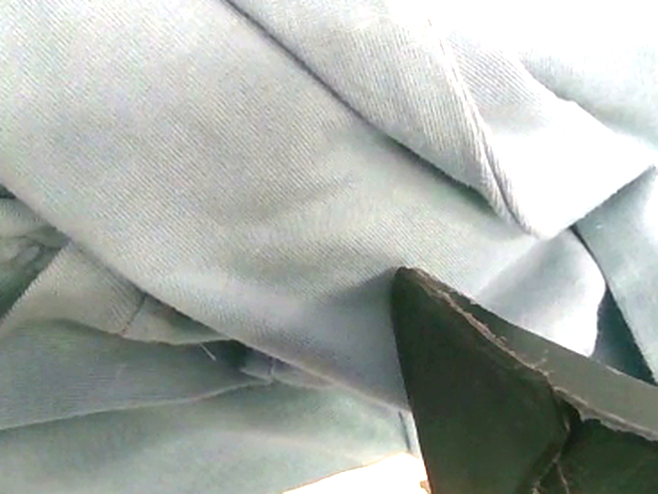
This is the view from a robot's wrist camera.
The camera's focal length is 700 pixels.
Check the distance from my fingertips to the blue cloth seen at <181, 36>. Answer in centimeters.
The fingertips are 5.1 cm from the blue cloth seen at <181, 36>.

